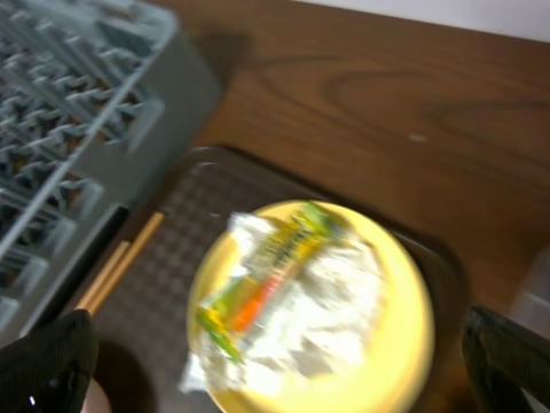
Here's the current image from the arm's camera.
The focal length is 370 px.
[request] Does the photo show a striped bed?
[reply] no
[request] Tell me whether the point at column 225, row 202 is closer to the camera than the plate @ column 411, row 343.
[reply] no
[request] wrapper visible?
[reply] yes
